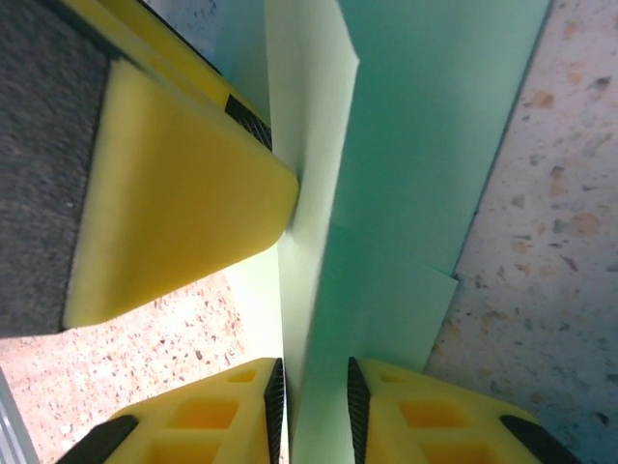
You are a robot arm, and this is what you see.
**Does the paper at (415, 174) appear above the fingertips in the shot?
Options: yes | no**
yes

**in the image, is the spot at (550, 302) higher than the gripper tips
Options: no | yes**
yes

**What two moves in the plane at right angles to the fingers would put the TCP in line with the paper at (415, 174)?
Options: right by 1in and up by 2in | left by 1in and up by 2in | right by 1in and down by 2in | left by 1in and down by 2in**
right by 1in and up by 2in

